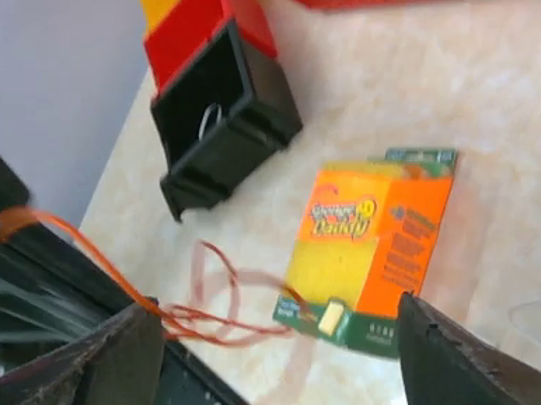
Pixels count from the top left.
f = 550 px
Question: To drag the Scrub Daddy sponge box at (370, 223) toward the middle of the image, which side of it do you hold, left or right?
Answer: Left

Question: If you cut the picture in two and binned the half with the Scrub Daddy sponge box at (370, 223), which half, left or right, did you bin?
Answer: Right

